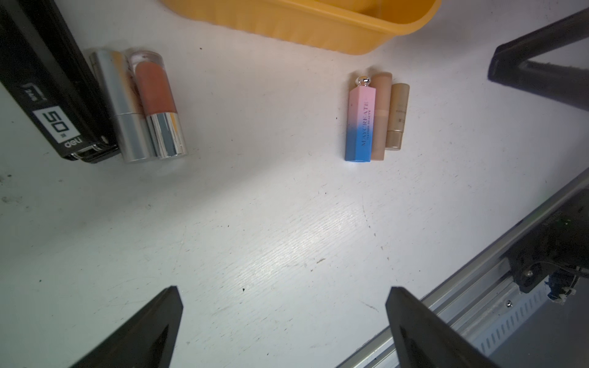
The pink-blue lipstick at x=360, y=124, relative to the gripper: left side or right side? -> I'd say right.
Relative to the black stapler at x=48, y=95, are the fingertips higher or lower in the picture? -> In the picture, the fingertips appear lower than the black stapler at x=48, y=95.
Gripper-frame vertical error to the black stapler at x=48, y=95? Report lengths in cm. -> The up/down offset of the black stapler at x=48, y=95 from the tool axis, in the end effector's frame, is 7.5 cm up.
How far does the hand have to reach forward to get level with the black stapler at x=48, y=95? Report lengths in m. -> Something like 0.069 m.
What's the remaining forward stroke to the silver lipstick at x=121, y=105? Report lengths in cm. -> I'd say 9.6 cm.
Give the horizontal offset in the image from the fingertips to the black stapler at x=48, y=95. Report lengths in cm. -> About 14.5 cm to the left, I think.
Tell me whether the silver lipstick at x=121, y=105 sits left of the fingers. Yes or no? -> yes
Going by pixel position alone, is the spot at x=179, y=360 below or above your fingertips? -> The spot at x=179, y=360 appears below the fingertips in the image.
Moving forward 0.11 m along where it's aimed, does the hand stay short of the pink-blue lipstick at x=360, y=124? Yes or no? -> yes
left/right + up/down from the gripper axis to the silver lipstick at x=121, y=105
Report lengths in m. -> Move 0.124 m to the left and 0.066 m up.
